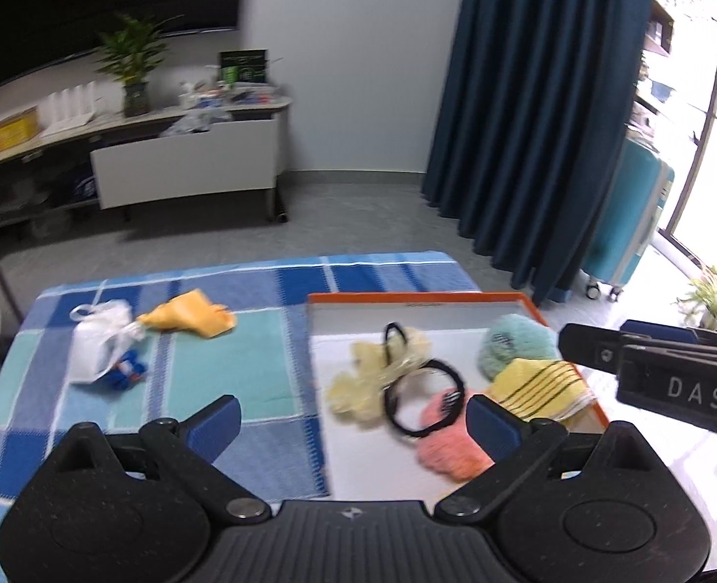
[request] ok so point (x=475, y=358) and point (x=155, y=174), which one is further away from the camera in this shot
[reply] point (x=155, y=174)
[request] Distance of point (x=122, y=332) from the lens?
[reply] 26.2 centimeters
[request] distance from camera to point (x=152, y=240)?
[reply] 111.9 centimeters
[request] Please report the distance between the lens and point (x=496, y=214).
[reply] 116.3 centimeters
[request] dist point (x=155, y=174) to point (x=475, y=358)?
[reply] 103.5 centimeters
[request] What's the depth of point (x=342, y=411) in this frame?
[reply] 24.8 centimeters
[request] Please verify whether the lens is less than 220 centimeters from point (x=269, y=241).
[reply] yes
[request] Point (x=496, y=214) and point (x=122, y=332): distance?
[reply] 116.2 centimeters
